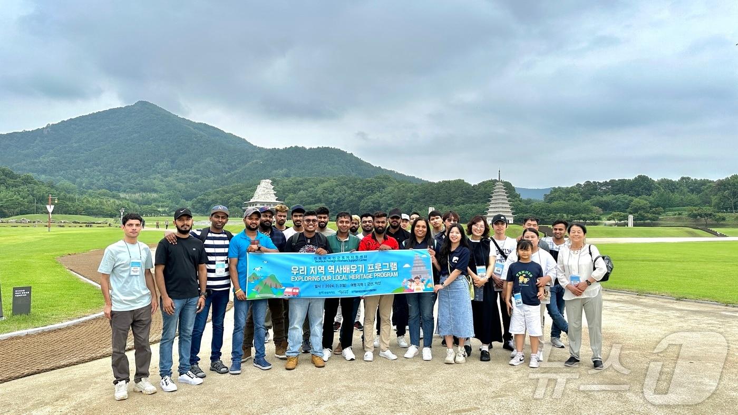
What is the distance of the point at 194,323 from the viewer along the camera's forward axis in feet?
19.7

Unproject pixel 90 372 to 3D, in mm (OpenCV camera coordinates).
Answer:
(-3930, 2336, 6379)

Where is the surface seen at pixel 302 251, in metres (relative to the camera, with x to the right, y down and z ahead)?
(-1.02, 0.68, 6.93)

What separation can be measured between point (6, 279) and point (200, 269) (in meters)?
13.0

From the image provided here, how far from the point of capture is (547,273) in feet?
22.7

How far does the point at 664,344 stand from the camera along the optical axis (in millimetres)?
7309

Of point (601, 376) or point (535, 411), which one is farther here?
point (601, 376)

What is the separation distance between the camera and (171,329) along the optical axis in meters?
5.73

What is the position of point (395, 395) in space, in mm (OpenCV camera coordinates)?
(310, 2195, 5258)

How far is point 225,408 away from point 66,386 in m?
2.37

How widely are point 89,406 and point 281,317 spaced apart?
2.66 meters

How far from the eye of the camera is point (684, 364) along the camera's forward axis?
20.3ft

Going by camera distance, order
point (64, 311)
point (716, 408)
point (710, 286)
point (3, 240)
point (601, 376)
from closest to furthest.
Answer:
point (716, 408), point (601, 376), point (64, 311), point (710, 286), point (3, 240)

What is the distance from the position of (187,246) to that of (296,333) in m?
1.97

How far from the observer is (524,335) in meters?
6.61

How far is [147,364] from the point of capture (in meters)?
5.56

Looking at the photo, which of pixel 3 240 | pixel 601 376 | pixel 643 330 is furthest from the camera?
pixel 3 240

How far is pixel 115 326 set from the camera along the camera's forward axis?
5363 millimetres

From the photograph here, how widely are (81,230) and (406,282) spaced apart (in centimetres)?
5783

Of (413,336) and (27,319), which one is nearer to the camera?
(413,336)

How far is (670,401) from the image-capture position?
16.2 ft

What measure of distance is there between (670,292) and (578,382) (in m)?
9.59

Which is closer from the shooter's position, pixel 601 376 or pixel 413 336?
pixel 601 376
